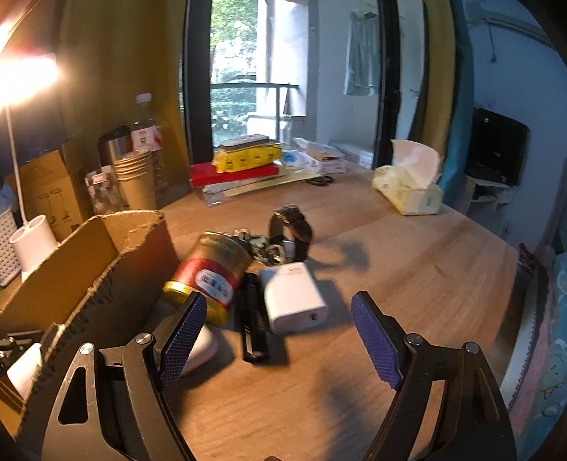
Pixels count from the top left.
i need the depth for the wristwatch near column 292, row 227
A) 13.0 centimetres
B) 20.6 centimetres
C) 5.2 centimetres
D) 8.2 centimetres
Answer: B
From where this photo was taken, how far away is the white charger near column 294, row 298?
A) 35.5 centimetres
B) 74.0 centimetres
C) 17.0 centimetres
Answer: C
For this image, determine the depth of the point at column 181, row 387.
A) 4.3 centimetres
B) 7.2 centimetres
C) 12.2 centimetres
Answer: C
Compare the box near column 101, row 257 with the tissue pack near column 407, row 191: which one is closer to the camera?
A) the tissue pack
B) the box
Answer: B
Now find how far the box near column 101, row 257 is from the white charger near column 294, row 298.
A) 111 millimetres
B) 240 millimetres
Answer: B
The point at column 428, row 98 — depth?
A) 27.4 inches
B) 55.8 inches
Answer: A
